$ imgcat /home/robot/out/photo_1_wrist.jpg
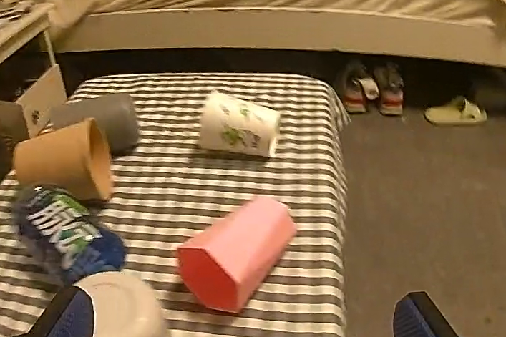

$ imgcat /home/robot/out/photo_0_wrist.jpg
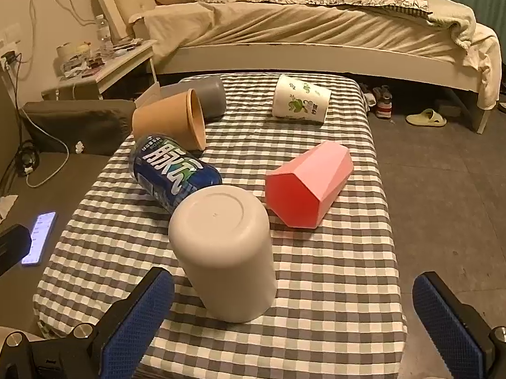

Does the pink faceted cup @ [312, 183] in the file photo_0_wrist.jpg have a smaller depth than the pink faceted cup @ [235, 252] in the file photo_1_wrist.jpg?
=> yes
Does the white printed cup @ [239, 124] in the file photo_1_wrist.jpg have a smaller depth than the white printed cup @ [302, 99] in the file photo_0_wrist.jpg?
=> no
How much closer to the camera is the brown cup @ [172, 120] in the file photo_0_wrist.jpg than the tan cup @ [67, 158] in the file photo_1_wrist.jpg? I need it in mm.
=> 77 mm
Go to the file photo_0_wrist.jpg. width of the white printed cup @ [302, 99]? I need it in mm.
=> 80 mm
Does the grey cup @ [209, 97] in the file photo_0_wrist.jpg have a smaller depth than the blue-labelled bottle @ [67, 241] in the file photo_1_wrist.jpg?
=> no
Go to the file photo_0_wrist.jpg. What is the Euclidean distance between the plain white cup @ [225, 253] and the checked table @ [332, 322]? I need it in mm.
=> 118 mm
